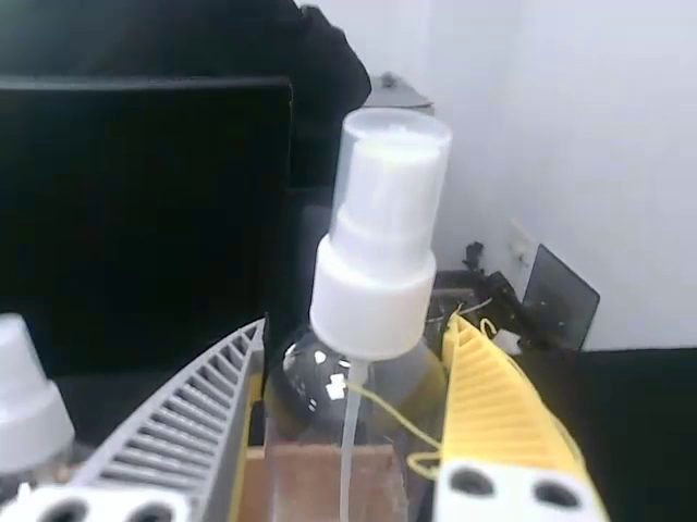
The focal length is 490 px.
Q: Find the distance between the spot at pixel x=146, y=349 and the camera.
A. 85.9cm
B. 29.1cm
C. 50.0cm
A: C. 50.0cm
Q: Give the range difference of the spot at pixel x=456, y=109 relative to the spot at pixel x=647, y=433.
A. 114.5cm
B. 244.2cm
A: A. 114.5cm
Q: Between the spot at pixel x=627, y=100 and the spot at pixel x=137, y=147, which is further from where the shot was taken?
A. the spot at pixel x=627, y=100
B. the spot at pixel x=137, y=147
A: A. the spot at pixel x=627, y=100
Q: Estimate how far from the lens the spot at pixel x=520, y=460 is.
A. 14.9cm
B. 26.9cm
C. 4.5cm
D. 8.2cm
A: D. 8.2cm
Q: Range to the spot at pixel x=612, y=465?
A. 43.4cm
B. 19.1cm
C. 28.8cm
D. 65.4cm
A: C. 28.8cm
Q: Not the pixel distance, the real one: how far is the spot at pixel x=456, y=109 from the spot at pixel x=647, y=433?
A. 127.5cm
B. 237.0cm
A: A. 127.5cm
